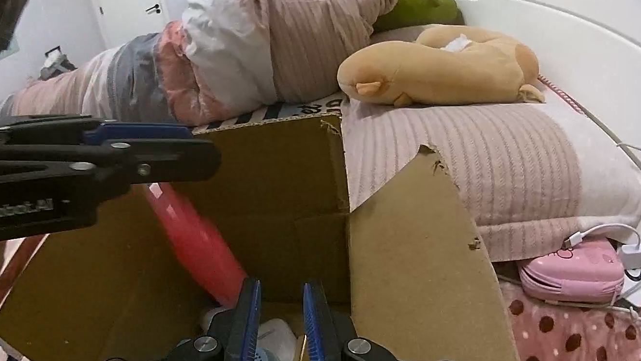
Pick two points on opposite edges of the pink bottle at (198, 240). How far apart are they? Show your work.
Actual size ≈ 3.2 cm
Opposite edges: (176, 258), (216, 227)
Apparent size = √((216 - 176)² + (258 - 227)²) = 51 px
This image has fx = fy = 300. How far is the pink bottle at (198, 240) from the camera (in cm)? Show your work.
Distance = focal length × actual size / apparent size = 300 × 3.2 / 51 = 18.8 cm
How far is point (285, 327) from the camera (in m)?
0.23
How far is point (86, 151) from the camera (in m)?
0.09
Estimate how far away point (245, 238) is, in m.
0.22
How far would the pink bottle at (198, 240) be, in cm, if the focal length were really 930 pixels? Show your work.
Distance = focal length × actual size / apparent size = 930 × 3.2 / 51 = 58.4 cm
